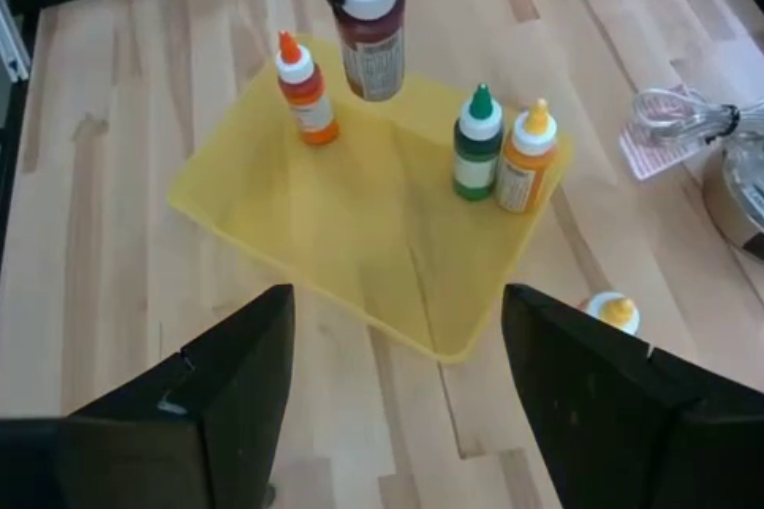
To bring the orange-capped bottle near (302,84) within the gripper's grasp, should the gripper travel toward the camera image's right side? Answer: no
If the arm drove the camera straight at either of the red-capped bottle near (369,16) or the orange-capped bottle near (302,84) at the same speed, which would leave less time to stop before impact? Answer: the red-capped bottle
